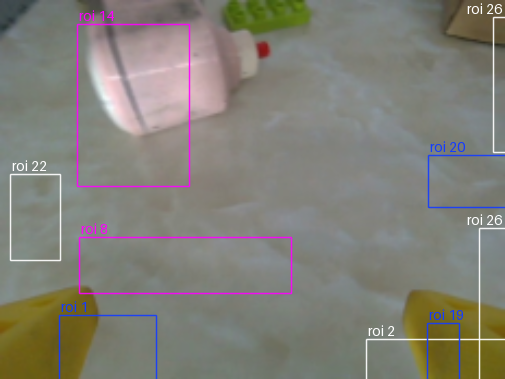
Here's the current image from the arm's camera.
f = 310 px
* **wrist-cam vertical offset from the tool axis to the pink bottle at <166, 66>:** up: 6 cm
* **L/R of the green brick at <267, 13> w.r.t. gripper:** right
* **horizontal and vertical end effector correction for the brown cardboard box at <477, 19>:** right: 16 cm; up: 9 cm
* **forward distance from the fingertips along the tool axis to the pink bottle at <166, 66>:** 9 cm
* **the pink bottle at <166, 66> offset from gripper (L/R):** left: 4 cm
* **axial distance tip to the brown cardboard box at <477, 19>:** 18 cm
